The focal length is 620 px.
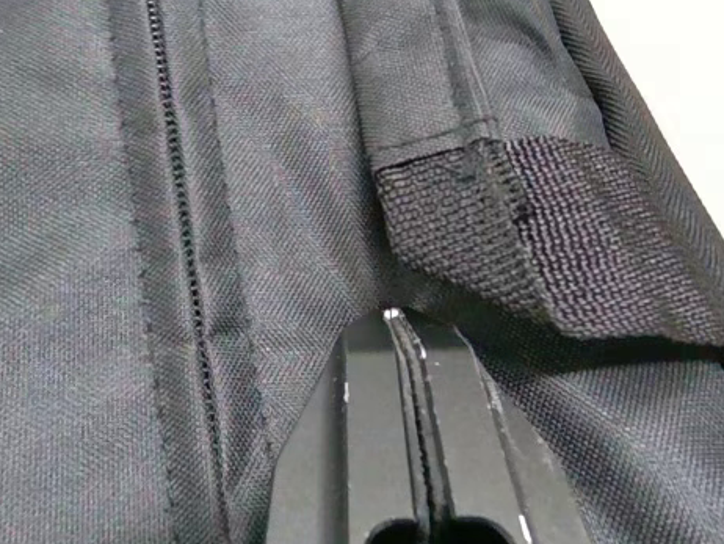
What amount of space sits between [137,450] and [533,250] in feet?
0.199

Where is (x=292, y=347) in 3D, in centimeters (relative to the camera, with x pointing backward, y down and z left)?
(-8.8, 1.1, 1.0)

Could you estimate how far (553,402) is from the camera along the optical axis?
94 mm

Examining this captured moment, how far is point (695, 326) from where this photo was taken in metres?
0.097

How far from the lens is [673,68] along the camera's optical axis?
0.428 feet

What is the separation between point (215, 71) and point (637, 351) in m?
0.084

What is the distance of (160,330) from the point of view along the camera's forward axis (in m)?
0.091

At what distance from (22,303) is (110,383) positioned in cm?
1.9

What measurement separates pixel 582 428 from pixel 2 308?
87mm

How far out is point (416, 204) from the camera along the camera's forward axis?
0.301 feet

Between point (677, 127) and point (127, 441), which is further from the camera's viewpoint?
point (677, 127)

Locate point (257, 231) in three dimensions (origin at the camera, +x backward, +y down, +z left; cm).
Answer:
(-10.0, -0.7, 1.7)

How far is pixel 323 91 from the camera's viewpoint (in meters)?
0.110

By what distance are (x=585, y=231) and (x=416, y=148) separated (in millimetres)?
28

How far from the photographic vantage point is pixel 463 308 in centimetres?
9.3

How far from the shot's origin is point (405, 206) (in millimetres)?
92

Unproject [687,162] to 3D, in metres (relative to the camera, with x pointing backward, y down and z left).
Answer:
(-0.120, -0.021, -0.062)

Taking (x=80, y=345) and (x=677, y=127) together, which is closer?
(x=80, y=345)

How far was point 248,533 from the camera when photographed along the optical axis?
0.251ft

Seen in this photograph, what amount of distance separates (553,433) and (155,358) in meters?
0.059
